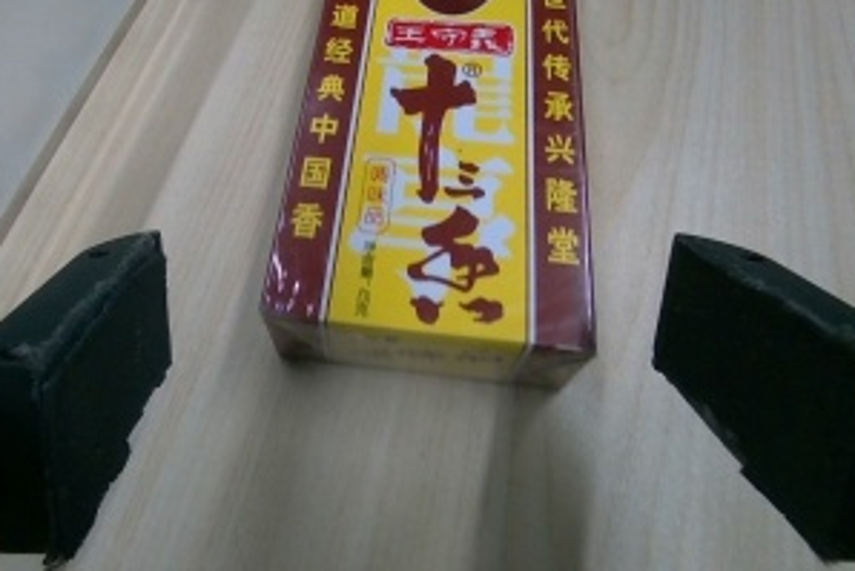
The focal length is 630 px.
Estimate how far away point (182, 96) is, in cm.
16.6
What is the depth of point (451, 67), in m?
0.136
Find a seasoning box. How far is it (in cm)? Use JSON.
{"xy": [428, 276], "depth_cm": 11.3}
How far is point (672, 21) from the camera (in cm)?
17.6
